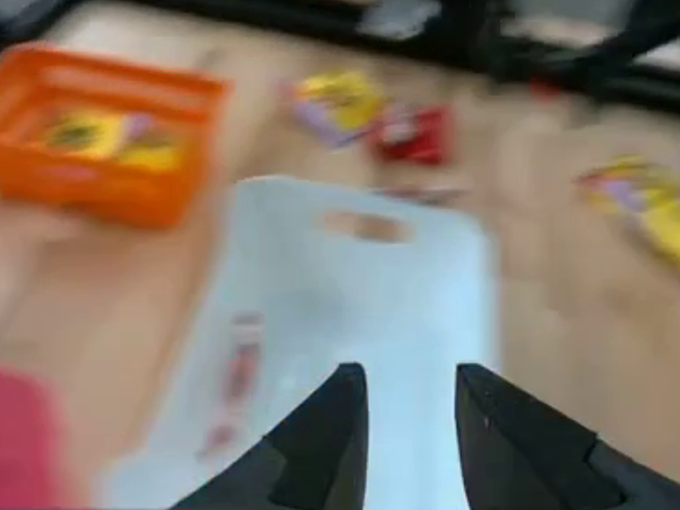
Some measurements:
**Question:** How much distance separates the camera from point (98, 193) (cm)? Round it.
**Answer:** 38 cm, roughly.

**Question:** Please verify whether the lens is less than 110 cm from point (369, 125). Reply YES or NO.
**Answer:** YES

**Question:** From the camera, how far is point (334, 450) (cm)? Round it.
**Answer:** Point (334, 450) sits about 7 cm away.

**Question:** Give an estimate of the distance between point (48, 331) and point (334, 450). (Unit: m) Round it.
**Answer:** That's roughly 0.31 m.

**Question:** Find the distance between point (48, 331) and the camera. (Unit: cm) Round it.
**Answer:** Somewhere near 33 cm.

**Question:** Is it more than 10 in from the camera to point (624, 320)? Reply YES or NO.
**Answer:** YES

